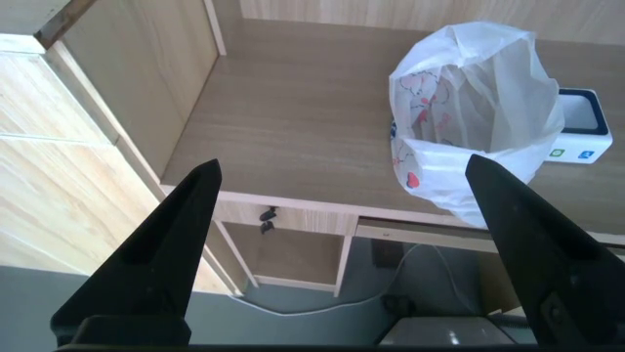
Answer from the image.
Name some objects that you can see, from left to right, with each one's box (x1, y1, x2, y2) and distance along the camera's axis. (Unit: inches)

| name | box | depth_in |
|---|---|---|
| white plastic bag | [390, 22, 564, 227] | 24.1 |
| white box | [546, 88, 612, 164] | 19.6 |

